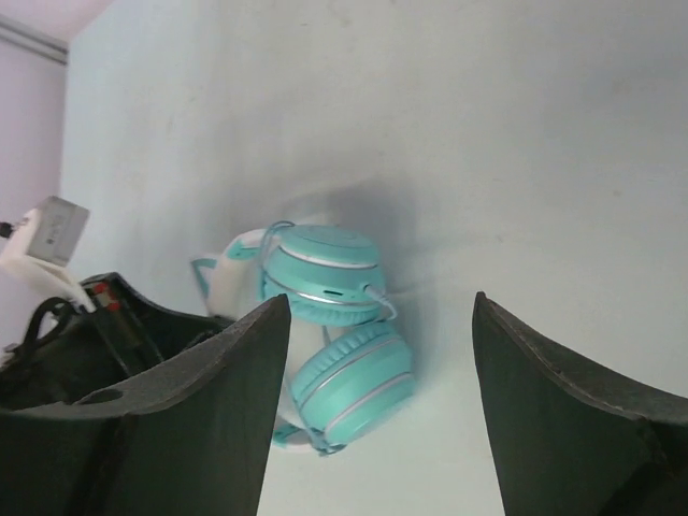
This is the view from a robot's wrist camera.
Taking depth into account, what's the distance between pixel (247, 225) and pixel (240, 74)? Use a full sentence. The distance from pixel (247, 225) to pixel (240, 74) is 170 mm.
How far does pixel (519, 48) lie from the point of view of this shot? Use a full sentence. The depth of pixel (519, 48) is 308 mm.
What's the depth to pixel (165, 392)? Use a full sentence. From the lens, pixel (165, 392) is about 79 mm away.
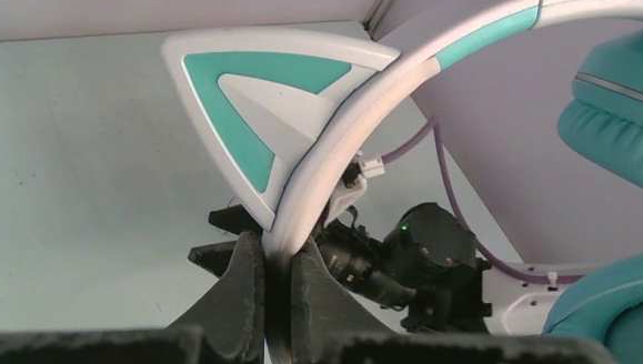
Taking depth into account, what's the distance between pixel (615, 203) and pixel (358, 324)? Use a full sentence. The distance from pixel (615, 203) to pixel (358, 324) is 871 mm.
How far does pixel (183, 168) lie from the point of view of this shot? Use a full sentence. The depth of pixel (183, 168) is 700 mm.
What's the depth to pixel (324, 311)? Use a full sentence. From the lens, pixel (324, 311) is about 86 mm away.
